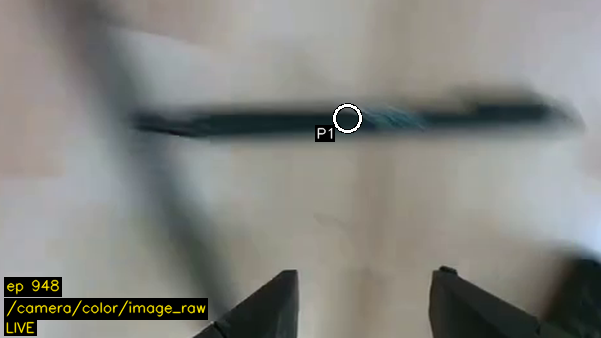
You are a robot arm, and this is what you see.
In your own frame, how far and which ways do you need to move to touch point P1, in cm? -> 0.5 cm left, 3.9 cm up, 5.3 cm forward
